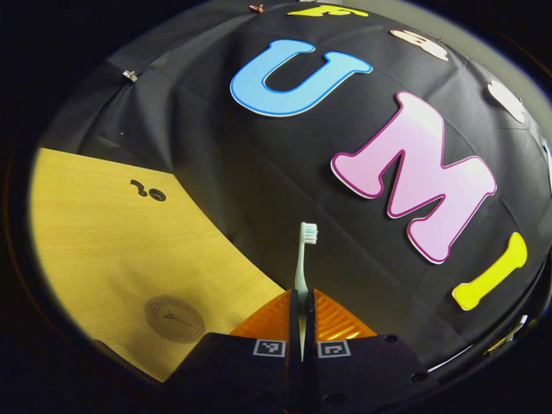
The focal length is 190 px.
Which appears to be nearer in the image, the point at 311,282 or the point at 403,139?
the point at 403,139

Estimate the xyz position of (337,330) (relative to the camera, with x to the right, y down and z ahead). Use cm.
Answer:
(3.0, 7.6, 7.4)

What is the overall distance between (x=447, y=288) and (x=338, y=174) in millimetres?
424

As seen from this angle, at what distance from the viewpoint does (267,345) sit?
0.061m

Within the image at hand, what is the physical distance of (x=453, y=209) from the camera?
0.251 meters

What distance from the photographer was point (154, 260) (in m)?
0.282

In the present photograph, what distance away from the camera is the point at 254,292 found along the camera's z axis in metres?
0.396

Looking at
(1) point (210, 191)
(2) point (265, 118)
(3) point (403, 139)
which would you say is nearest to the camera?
(3) point (403, 139)

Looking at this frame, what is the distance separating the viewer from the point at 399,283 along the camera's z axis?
0.311 meters

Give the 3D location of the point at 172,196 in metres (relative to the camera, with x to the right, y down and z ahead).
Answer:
(-0.325, -0.036, 0.512)

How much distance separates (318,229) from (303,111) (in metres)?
0.293

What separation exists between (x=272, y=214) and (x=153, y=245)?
0.926 ft

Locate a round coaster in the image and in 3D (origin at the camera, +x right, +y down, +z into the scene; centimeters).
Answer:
[174,319], at (-16.9, 19.2, 20.3)

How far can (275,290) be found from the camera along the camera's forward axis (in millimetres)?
455

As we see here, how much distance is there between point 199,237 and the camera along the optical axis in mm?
453

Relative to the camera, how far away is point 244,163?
1.437ft

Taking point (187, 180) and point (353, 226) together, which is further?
point (187, 180)

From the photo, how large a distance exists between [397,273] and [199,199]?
596 mm
